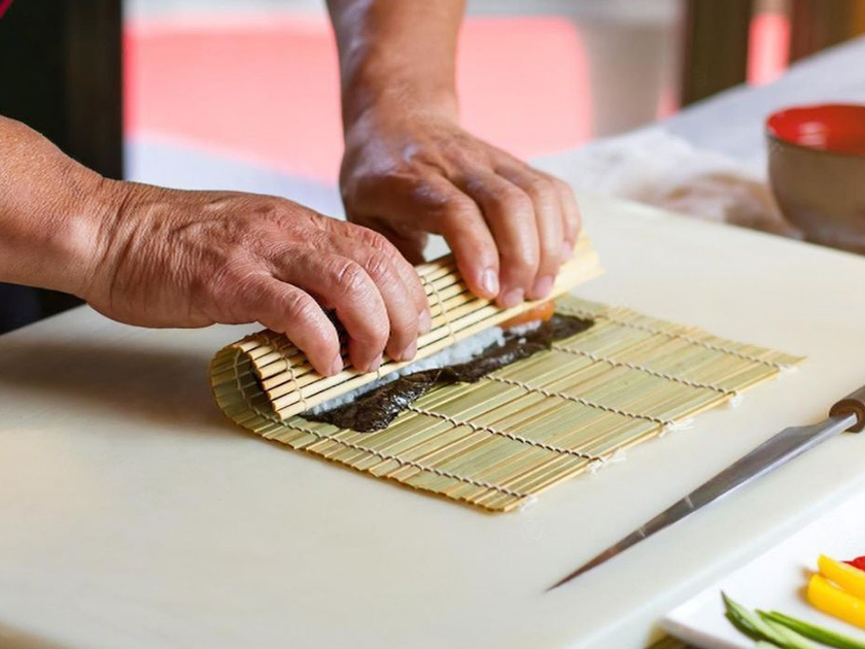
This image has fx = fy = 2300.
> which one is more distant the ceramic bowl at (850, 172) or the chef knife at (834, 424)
The ceramic bowl, it's more distant.
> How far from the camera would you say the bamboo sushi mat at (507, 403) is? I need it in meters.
Around 1.136 meters.
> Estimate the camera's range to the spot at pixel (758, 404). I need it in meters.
1.143 meters, roughly.
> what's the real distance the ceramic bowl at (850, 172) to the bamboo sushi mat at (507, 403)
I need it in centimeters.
Straight line: 34.0 centimeters.
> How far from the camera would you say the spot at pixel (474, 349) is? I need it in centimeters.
The spot at pixel (474, 349) sits about 119.2 centimeters away.
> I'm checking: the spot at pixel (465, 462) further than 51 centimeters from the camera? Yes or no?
yes
